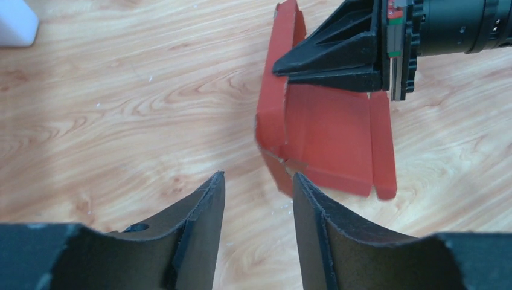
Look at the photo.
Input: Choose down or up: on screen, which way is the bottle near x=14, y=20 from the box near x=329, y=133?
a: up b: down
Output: a
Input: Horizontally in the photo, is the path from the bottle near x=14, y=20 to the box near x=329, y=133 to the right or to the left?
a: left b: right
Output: b
